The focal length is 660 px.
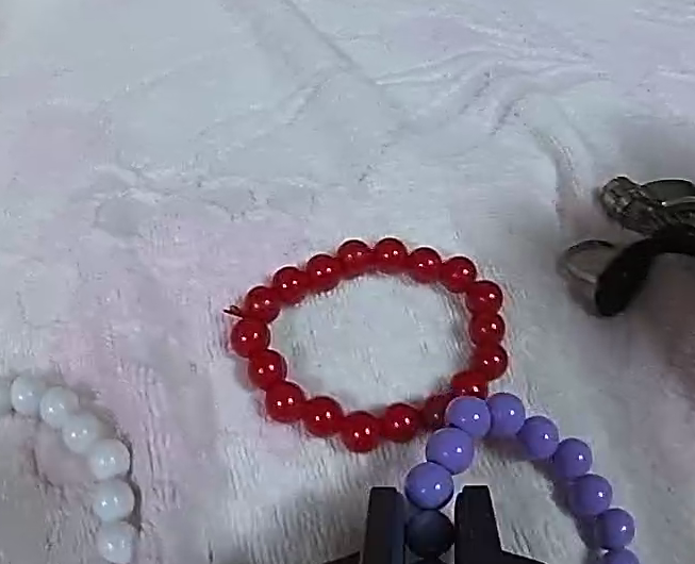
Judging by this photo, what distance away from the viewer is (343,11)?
0.934ft

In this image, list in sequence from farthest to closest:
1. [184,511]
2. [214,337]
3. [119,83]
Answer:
[119,83] → [214,337] → [184,511]

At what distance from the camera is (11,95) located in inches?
9.20

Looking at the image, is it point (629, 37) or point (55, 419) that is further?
point (629, 37)

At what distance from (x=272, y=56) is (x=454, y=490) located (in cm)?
18.5

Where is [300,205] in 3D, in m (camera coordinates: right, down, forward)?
(-0.013, -0.022, 0.185)

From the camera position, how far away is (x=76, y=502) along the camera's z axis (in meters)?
0.129

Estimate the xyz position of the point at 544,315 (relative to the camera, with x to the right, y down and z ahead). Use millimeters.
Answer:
(51, 8, 165)

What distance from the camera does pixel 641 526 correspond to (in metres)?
0.128

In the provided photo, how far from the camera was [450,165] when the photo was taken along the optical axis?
7.94 inches

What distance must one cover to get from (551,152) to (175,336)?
0.136 m

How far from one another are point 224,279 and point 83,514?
0.222ft

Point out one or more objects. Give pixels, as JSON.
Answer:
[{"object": "white bracelet", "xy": [27, 514]}, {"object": "red bracelet", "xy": [373, 344]}, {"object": "purple bracelet", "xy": [559, 461]}]

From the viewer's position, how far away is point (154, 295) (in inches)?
6.36

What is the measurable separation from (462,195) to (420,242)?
2.5cm

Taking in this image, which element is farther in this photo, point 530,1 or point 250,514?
point 530,1

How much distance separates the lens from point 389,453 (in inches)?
5.47

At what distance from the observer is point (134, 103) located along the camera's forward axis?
0.226m
